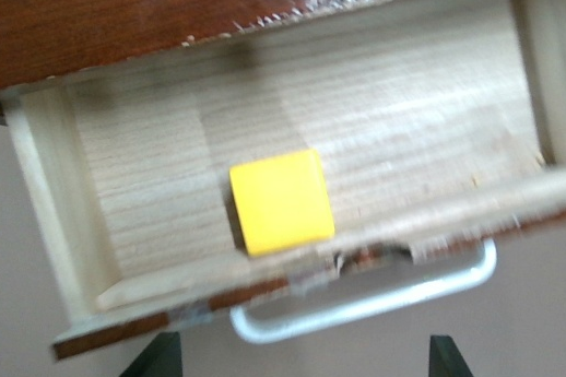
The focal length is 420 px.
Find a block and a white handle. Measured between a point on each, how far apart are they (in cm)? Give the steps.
Block: at (282, 200), depth ≈ 22.9 cm
White handle: at (276, 329), depth ≈ 29.2 cm
Difference in the image plane ≈ 9.1 cm
Depth difference = 29.2 − 22.9 = 6.3 cm
Total distance = √(difference in the image plane² + depth difference²) = √(9.1² + 6.3²) = 11.1 cm
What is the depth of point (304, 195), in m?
0.230
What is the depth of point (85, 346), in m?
0.206
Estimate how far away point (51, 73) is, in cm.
17.8
